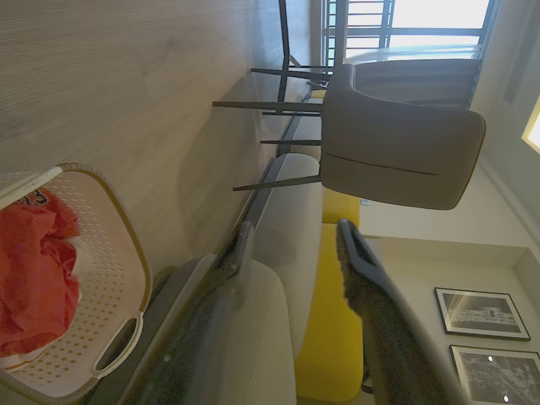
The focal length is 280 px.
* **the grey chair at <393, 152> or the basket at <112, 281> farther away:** the grey chair
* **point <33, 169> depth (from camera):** 46.9 centimetres
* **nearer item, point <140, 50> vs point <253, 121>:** point <140, 50>
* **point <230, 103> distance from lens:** 103.6 centimetres
